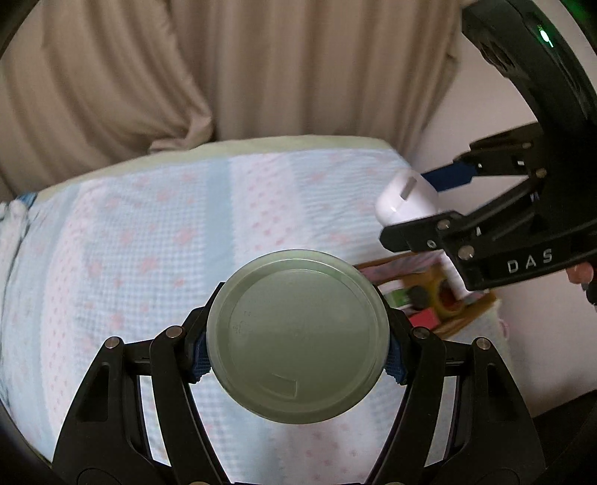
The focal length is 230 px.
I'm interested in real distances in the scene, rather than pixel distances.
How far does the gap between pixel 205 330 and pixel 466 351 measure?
101 millimetres

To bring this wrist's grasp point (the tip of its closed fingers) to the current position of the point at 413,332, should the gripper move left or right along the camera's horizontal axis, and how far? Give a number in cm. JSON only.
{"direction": "right", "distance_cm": 4.4}

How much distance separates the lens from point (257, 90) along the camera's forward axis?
61.7 cm

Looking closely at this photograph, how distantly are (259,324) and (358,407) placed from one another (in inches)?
13.72

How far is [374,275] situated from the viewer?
39.1cm

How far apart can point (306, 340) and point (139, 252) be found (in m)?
0.48

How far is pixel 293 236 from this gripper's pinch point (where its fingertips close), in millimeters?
350

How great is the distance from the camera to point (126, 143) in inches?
24.34

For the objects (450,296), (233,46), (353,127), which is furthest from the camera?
(353,127)

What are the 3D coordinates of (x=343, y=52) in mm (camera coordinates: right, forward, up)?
(144, 554, 574)

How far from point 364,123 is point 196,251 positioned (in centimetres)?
75.7

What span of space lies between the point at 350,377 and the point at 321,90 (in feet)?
2.63

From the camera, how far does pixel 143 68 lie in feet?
1.30

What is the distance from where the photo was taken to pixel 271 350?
0.07m

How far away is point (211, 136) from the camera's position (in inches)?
26.61

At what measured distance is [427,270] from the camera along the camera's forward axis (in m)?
0.42

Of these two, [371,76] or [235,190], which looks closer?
[235,190]

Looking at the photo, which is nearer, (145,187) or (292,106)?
(145,187)

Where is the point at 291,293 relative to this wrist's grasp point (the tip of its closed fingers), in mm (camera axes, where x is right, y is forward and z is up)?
(-2, -51, 13)

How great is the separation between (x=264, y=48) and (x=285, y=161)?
369 mm

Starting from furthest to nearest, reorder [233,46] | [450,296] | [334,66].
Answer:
[334,66], [233,46], [450,296]

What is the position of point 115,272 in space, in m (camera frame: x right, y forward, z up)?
(-0.395, 0.371, -0.086)

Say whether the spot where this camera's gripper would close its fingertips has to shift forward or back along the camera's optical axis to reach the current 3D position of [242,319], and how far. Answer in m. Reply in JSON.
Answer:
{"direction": "back", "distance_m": 0.055}

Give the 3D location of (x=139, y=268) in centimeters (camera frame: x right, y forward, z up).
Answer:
(-33.1, 39.0, -7.5)

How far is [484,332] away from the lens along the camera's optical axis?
355mm

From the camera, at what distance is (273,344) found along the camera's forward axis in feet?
0.24

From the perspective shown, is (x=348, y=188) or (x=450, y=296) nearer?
(x=450, y=296)
